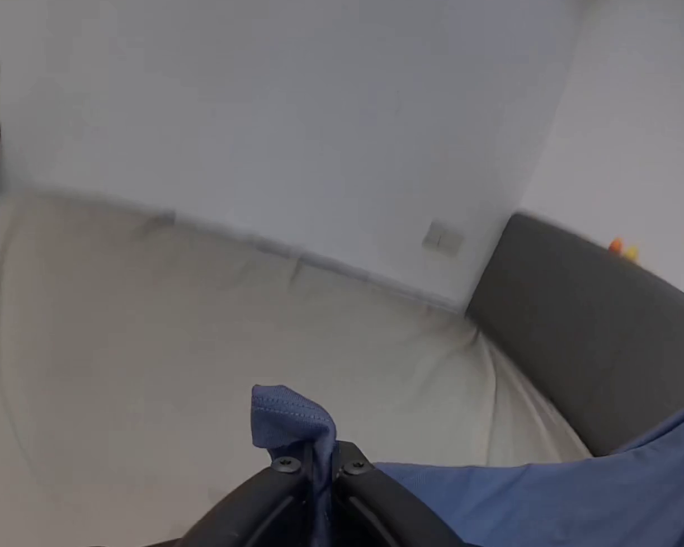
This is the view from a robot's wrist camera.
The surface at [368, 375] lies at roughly 66.6 cm from the camera.
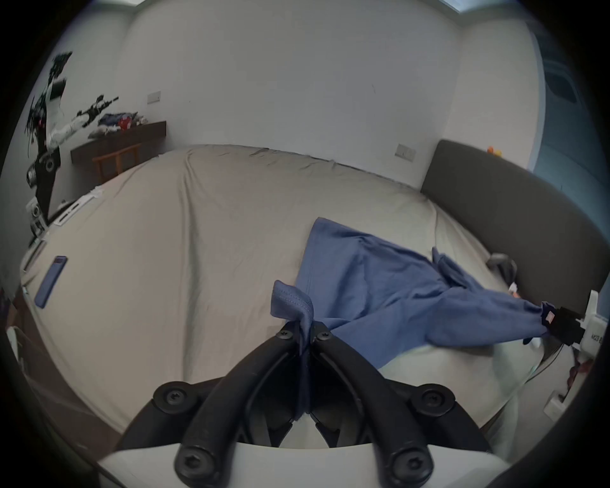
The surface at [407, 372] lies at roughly 19.5 cm from the camera.
